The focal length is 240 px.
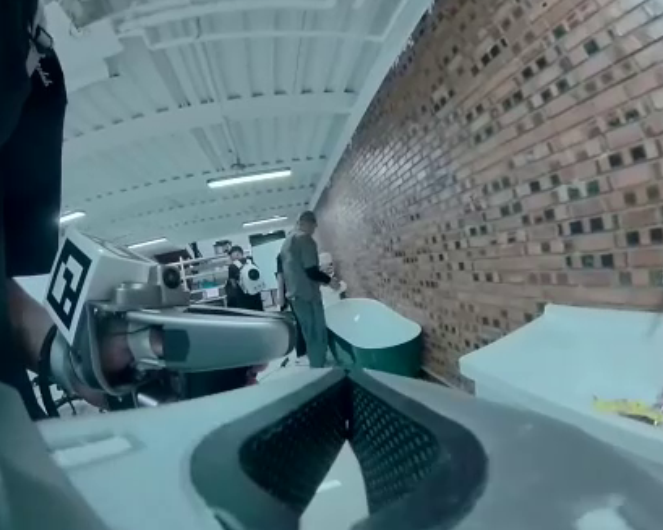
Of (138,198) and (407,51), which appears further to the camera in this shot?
(138,198)

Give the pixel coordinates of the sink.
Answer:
(654, 393)

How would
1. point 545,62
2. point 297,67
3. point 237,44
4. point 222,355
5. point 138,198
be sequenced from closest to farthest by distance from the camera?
point 222,355 < point 545,62 < point 237,44 < point 297,67 < point 138,198

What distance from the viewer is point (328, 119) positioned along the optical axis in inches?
112.30

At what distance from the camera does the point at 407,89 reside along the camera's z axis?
1.368 meters

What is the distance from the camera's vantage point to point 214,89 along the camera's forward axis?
188.8cm

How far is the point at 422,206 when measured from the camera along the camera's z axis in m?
1.553

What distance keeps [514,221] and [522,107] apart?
18.59 inches

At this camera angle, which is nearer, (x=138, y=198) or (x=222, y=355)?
(x=222, y=355)

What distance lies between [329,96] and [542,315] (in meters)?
2.694

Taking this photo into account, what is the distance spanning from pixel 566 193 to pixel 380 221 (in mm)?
1686

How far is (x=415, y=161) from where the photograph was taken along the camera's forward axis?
1499 mm

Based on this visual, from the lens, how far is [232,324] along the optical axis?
0.443ft

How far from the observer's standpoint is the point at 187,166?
333.8 centimetres

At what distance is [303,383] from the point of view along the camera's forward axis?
0.097m

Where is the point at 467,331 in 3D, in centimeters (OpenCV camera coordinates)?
(80.9, 40.9, 132.9)

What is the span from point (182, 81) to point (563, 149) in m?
2.735

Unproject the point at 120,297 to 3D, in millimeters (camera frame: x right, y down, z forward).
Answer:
(-139, 23, 136)
